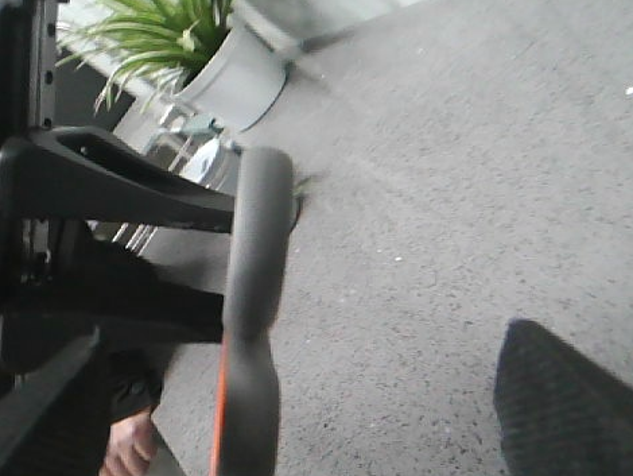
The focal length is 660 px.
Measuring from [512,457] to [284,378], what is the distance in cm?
50.8

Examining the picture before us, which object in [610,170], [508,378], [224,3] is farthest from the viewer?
[224,3]

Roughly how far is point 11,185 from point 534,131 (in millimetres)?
435

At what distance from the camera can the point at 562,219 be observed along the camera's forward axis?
1.502 feet

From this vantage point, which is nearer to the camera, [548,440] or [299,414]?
[548,440]

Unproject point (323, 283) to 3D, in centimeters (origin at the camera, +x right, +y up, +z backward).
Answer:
(0.7, -4.5, -65.2)

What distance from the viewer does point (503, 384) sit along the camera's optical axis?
0.118 meters

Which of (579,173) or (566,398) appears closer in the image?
(566,398)

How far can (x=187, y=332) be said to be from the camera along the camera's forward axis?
0.230 metres

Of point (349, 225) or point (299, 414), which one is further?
point (349, 225)

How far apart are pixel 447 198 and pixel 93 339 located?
491 millimetres

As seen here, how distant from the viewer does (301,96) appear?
1.044 metres

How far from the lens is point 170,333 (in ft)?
0.746

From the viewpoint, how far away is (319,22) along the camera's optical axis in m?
1.108

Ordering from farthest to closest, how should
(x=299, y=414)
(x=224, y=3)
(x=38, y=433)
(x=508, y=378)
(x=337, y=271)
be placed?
(x=224, y=3) → (x=337, y=271) → (x=299, y=414) → (x=508, y=378) → (x=38, y=433)

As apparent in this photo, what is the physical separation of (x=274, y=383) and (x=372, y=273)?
1.540 feet

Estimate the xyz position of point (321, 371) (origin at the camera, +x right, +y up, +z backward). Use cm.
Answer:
(0.4, -11.3, -57.0)

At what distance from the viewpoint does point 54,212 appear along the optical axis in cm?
20.7

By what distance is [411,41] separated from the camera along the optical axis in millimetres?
832

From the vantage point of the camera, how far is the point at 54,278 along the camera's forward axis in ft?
0.713

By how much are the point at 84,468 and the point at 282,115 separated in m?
0.996

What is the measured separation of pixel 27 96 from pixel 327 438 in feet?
1.244

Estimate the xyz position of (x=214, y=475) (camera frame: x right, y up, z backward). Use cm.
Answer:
(-1.9, -4.4, -12.7)
